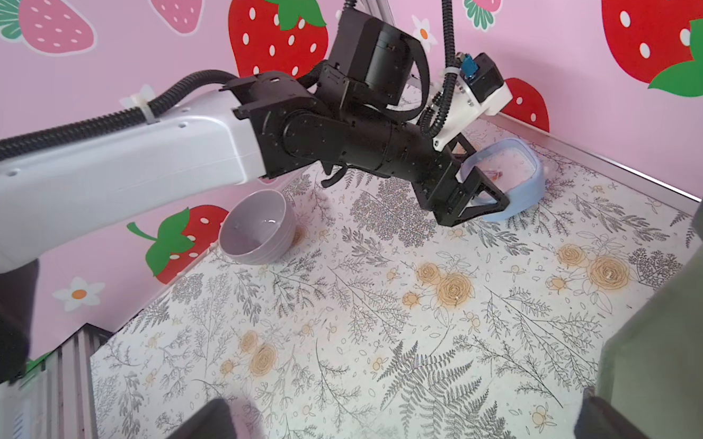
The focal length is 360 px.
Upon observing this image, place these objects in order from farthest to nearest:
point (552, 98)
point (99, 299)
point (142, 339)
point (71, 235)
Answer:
point (99, 299)
point (142, 339)
point (552, 98)
point (71, 235)

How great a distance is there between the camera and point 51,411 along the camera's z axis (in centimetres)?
60.6

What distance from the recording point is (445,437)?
1.130 ft

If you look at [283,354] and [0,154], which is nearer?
[0,154]

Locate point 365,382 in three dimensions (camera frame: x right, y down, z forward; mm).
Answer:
(19, 175, 413)

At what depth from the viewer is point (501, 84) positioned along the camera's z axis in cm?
30.6

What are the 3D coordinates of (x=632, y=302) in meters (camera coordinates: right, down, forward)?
(0.290, 0.080, 0.327)

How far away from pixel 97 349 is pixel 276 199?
39.4 cm

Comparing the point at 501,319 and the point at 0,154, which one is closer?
the point at 0,154

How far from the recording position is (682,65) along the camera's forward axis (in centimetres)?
30.3

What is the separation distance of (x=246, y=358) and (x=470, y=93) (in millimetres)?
422

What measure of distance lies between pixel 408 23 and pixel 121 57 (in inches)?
17.54

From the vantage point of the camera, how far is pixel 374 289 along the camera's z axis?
476 millimetres

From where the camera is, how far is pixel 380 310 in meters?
0.456

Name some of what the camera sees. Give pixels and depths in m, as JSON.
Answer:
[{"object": "plain lilac-grey bowl", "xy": [257, 227], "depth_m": 0.604}]

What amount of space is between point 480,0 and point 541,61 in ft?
0.383

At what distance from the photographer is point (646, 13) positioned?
304mm

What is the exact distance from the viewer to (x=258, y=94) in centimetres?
25.4
